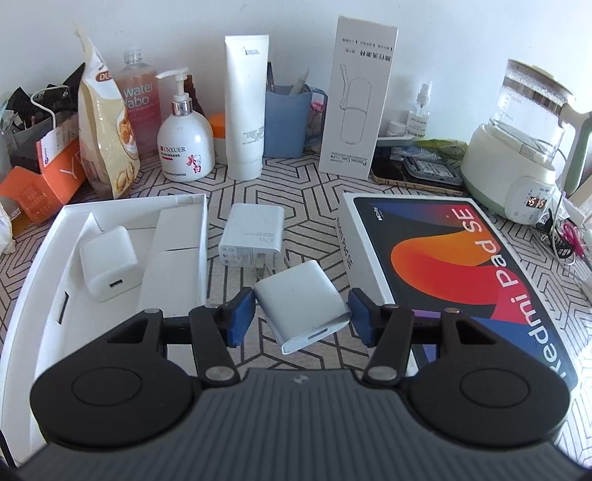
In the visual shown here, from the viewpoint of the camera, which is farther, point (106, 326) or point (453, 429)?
point (106, 326)

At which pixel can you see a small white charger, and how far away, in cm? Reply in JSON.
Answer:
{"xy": [300, 305], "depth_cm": 13.3}

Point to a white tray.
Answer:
(40, 259)

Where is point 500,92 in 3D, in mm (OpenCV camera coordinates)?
(306, -208, 299)

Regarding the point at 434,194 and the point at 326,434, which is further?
the point at 434,194

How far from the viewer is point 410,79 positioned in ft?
1.303

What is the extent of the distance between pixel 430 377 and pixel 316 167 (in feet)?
1.200

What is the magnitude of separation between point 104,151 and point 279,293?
0.241 metres

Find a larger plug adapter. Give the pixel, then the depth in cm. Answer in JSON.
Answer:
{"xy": [251, 237], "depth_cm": 23.7}

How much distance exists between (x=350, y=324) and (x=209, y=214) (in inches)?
7.49

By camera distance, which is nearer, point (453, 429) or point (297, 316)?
point (453, 429)

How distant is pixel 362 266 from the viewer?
217 mm

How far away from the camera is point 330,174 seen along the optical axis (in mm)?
386

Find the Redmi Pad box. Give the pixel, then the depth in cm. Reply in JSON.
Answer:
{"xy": [455, 266], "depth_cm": 21.0}

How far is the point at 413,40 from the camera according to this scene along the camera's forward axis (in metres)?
0.351

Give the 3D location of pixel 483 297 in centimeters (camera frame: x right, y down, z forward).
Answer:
(15.0, 5.6, 18.6)

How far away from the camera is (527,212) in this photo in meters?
0.307

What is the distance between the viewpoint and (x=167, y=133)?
0.300 meters

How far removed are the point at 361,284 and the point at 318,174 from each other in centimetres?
20.7

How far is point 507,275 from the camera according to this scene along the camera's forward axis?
0.205 meters

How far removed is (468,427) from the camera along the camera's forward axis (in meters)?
0.037
